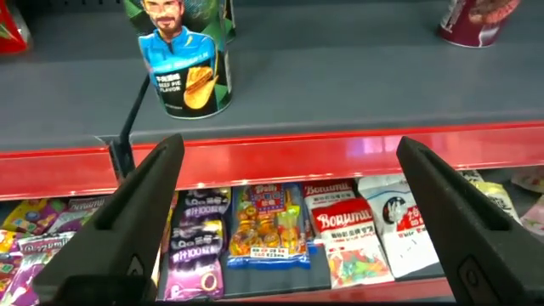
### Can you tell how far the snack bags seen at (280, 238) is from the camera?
Measured from the camera, the snack bags seen at (280, 238) is 55.8cm away.

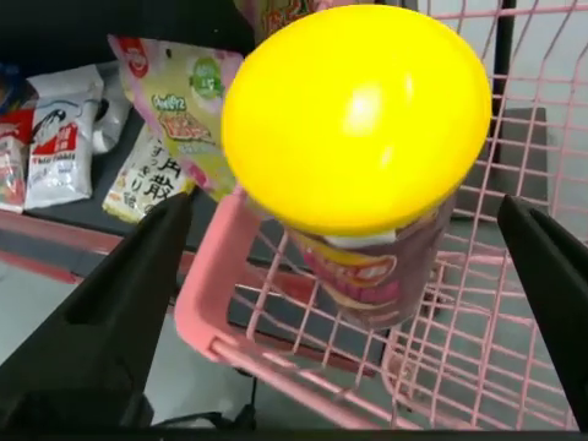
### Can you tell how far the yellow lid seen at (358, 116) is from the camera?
Measured from the camera, the yellow lid seen at (358, 116) is 8.6cm away.

